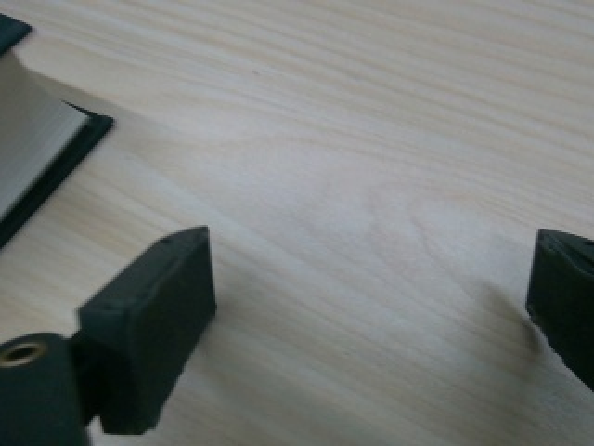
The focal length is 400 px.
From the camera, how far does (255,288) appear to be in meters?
0.106

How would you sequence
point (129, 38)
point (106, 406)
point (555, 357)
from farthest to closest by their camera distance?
point (129, 38) → point (555, 357) → point (106, 406)

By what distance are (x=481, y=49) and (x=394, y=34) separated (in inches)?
1.30

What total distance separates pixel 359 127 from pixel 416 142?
19mm

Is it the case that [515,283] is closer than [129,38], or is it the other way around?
[515,283]

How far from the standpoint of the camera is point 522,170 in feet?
0.390

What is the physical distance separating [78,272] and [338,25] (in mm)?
123

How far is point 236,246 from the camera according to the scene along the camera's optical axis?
4.43 inches

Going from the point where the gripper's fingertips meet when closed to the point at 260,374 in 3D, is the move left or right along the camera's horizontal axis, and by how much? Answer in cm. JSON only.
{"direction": "left", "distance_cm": 2.7}

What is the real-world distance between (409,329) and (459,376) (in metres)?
0.016

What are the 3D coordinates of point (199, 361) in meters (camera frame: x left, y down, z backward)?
(0.023, 0.033, -0.099)

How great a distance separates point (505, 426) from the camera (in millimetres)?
87

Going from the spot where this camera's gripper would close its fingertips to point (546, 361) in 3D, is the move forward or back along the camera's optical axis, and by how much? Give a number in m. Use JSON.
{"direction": "back", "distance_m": 0.018}

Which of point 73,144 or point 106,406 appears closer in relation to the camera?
point 106,406

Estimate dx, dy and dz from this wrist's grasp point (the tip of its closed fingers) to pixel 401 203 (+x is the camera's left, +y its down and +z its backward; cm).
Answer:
(-1.2, -1.2, -0.5)

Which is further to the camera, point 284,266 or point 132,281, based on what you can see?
point 284,266

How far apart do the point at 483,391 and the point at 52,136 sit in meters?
0.134

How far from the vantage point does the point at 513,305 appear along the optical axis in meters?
0.100

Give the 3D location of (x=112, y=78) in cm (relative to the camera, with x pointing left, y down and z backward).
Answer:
(6.3, -5.0, -14.5)

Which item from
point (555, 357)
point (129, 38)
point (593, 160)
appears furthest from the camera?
point (129, 38)

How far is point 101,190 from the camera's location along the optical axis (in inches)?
4.85

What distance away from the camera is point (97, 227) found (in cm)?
11.7

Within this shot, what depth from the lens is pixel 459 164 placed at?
0.121 metres

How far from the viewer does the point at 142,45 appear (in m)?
0.153

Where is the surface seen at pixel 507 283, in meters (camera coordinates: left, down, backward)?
(-0.056, 0.016, -0.103)

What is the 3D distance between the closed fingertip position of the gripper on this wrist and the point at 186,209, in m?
0.052

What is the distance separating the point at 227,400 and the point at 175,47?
123 millimetres
